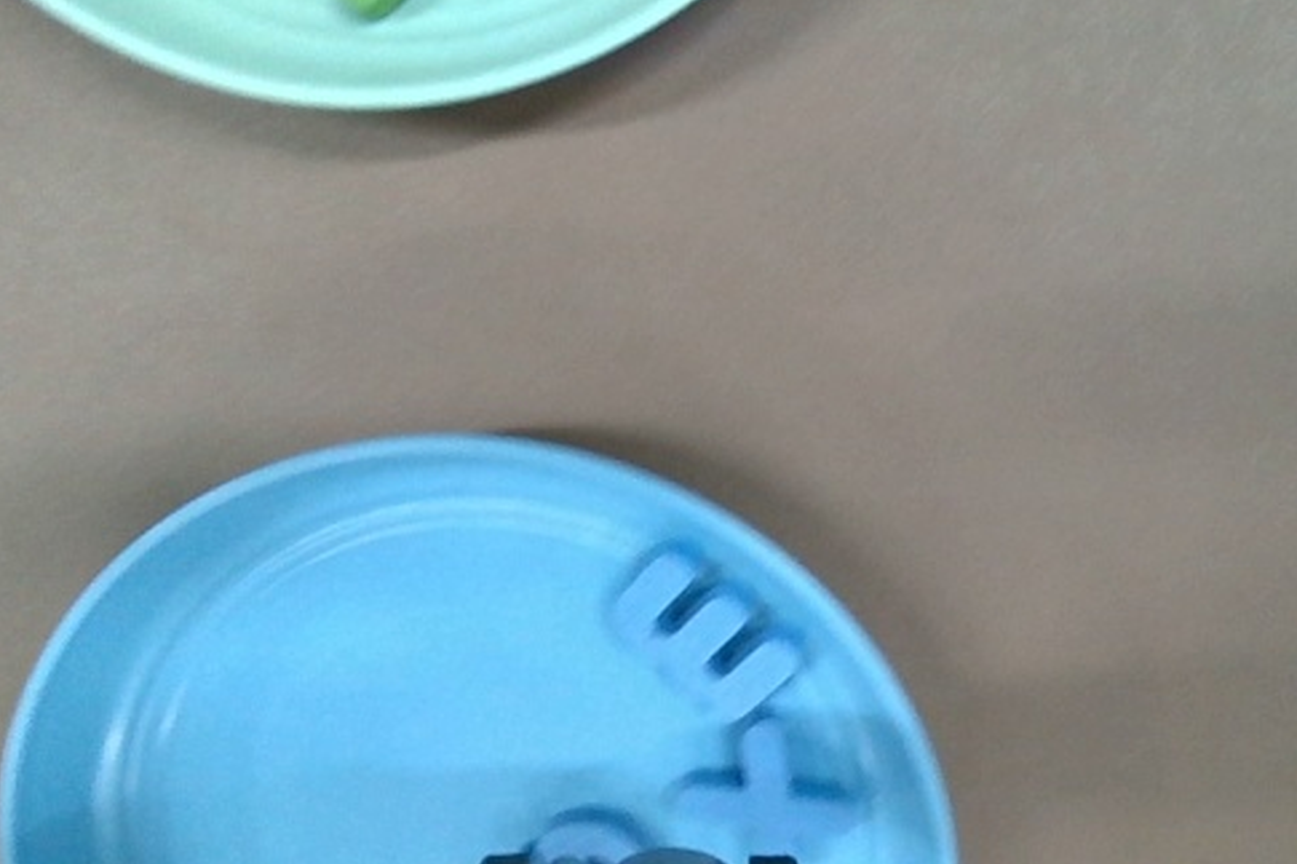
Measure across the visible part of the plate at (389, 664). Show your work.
Physical size ~ 18.1 cm
Edges: (4, 764), (912, 712)
Apparent size = sqrt((912 - 4)**2 + (764 - 712)**2) = 909 px
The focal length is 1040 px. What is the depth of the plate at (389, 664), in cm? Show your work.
Distance = focal length * physical size / apparent size = 1040 * 18.1 / 909 = 20.7 cm
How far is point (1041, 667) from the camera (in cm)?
22.5
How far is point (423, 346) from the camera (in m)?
0.211
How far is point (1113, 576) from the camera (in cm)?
22.0
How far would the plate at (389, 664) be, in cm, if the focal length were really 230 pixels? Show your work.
Distance = focal length * physical size / apparent size = 230 * 18.1 / 909 = 4.6 cm
